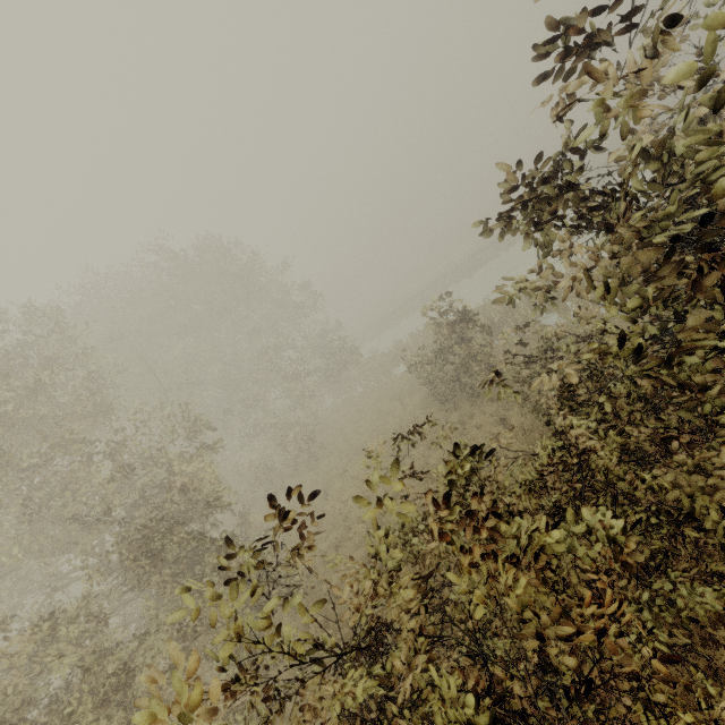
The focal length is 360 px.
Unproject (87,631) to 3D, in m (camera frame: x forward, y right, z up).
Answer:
(5.86, -4.44, -4.35)

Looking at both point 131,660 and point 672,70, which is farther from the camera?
point 131,660

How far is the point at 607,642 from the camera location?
2061 millimetres

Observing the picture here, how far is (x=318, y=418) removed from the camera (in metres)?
25.4

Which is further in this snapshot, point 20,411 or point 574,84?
point 20,411

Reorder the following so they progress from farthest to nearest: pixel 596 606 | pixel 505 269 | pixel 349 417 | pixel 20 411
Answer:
pixel 505 269
pixel 349 417
pixel 20 411
pixel 596 606

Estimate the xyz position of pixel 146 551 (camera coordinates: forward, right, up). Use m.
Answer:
(6.95, -4.14, -3.62)

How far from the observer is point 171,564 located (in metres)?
8.09

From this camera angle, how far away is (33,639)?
19.1 ft

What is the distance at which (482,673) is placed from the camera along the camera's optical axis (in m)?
6.33

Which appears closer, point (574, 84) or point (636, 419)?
point (574, 84)

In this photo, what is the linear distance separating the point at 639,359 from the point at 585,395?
8.17ft

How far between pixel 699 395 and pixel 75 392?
13.5 m

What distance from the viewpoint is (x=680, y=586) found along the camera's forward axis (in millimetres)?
3158

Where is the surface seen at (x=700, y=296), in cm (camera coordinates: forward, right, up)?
(230, 214, 42)

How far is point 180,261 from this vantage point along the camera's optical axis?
19.7 metres

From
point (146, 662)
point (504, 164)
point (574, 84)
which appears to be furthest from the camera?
point (146, 662)

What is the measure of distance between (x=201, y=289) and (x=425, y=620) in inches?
891

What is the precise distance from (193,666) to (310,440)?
18.6 meters

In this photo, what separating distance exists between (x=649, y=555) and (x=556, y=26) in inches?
213

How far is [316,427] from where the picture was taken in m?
24.4
